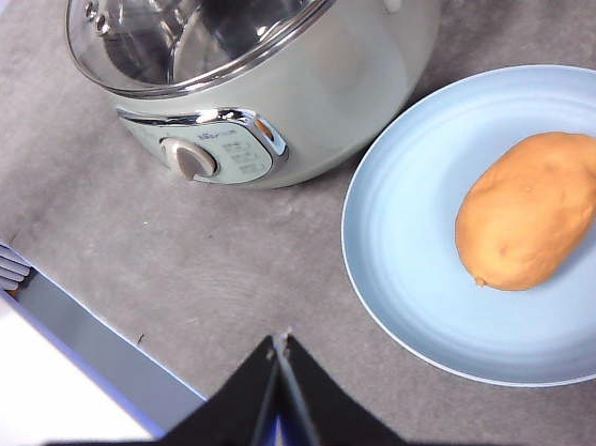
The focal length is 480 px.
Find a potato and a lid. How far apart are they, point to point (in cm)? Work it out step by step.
Potato: pixel (531, 209), depth ≈ 24.4 cm
Lid: pixel (138, 47), depth ≈ 37.7 cm
Offset across the image ≈ 27.4 cm
Depth offset = 37.7 − 24.4 = 13.3 cm
Straight-line distance = √(offset across the image² + depth offset²) = √(27.4² + 13.3²) = 30.5 cm
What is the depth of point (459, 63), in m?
0.358
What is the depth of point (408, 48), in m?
0.305
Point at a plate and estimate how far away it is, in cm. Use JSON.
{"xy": [543, 336], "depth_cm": 27.2}
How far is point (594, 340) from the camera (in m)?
0.259
